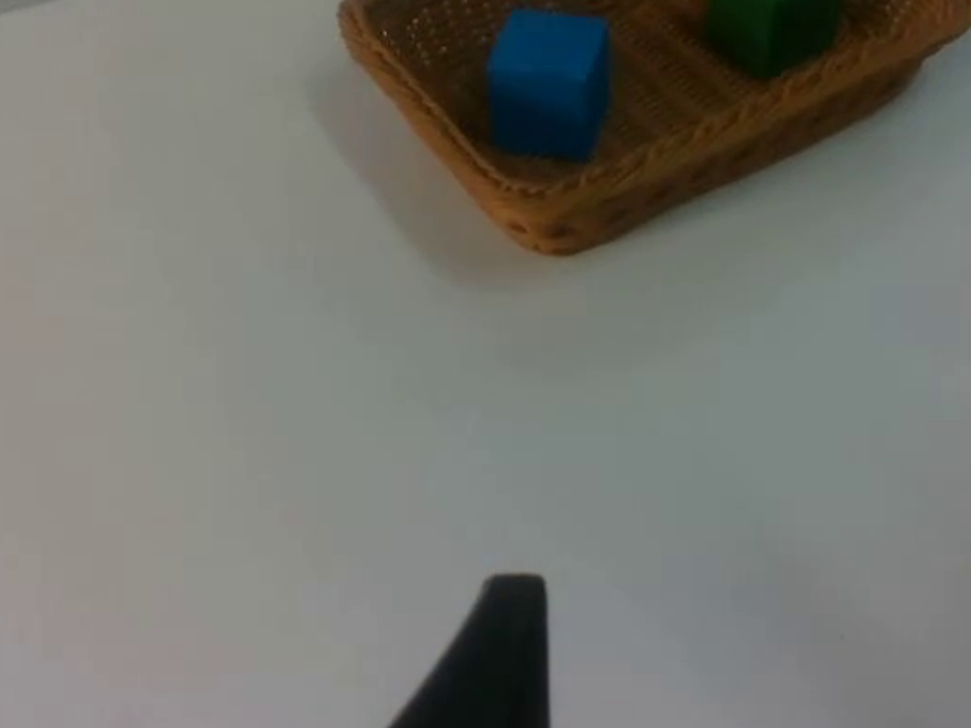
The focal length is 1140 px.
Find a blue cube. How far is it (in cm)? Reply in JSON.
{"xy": [548, 64], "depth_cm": 54.1}
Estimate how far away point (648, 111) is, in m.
0.600
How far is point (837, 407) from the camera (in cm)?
48.8
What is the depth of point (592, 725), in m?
0.401
